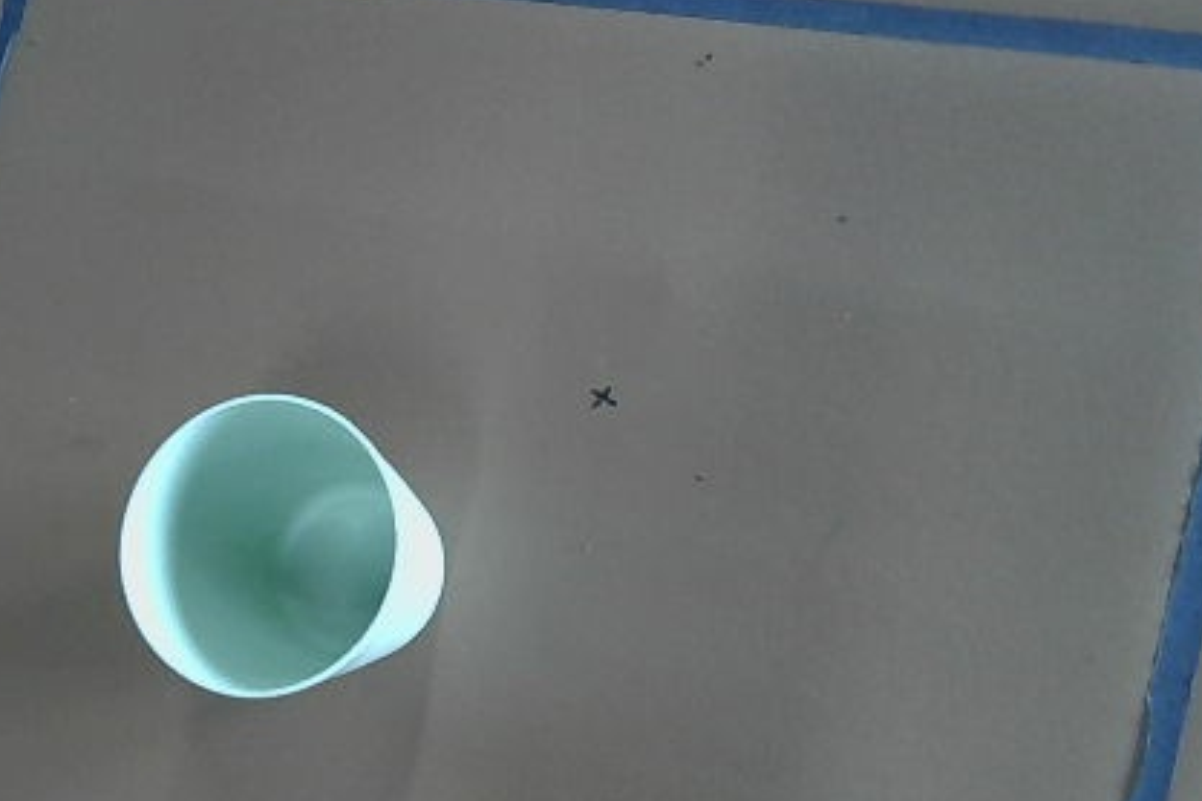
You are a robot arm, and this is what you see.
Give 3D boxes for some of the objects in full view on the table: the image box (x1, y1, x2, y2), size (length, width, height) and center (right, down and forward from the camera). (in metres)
- light green cup: [121, 395, 444, 697], [0.077, 0.073, 0.078], [-0.080, 0.043, 0.366] m

